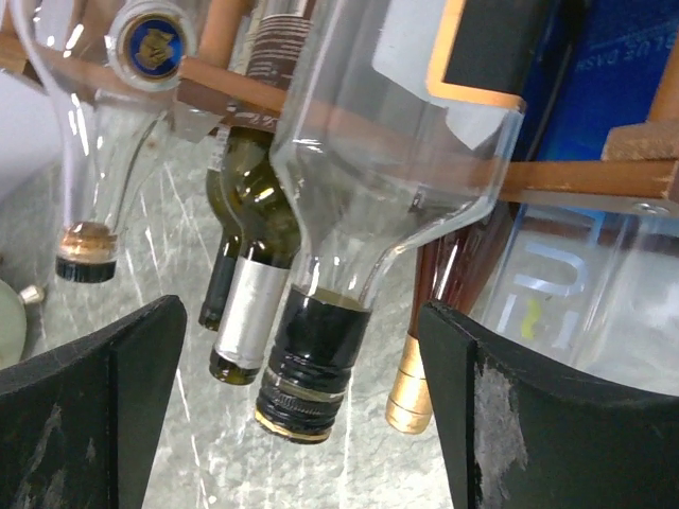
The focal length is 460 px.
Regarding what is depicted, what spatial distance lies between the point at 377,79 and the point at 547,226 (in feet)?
0.367

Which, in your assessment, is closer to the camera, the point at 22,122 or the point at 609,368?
the point at 609,368

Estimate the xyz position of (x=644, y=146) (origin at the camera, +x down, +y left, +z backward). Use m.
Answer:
(-0.024, -0.069, -0.106)

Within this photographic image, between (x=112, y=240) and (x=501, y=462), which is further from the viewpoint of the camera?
(x=112, y=240)

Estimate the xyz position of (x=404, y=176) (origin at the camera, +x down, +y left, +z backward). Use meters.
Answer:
(-0.022, -0.018, -0.133)

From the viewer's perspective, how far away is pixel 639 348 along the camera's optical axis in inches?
6.41

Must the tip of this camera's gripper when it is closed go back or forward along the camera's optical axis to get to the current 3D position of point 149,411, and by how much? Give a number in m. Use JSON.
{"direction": "back", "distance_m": 0.031}

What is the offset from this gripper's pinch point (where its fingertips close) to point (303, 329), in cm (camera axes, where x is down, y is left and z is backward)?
(0.6, -0.1, 0.1)

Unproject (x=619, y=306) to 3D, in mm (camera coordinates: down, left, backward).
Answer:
(18, -95, -161)

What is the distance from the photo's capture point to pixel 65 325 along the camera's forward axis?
0.564 m

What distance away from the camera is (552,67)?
197 millimetres

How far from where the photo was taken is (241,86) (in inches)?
6.81

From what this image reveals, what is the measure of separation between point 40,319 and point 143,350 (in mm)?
591

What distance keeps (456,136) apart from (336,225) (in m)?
0.043

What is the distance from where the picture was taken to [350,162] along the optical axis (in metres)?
0.129

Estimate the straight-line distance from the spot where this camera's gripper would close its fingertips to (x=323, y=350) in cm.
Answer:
1.5

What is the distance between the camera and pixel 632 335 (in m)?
0.162

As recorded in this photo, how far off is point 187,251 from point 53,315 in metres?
0.246

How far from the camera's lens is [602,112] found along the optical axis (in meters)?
0.177

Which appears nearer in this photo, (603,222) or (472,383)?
(472,383)

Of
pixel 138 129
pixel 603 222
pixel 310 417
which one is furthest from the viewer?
pixel 138 129

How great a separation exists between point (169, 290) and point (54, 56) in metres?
0.322

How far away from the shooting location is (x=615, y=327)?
0.160 m

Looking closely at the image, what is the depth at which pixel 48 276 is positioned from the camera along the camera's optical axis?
0.586 m

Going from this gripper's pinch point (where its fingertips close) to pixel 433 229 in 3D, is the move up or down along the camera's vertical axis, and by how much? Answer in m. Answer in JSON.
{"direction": "up", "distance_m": 0.026}

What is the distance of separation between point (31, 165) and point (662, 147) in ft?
2.317

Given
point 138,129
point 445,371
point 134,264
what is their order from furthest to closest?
point 134,264
point 138,129
point 445,371
